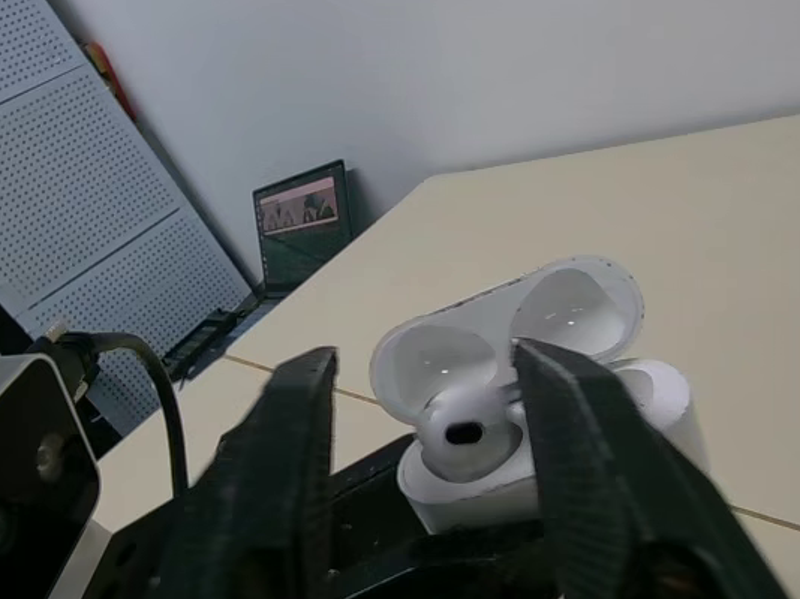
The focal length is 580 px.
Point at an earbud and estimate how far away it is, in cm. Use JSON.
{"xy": [468, 436], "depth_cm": 9.8}
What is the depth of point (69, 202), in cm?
109.8
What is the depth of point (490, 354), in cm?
10.5
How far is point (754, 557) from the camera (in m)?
0.06
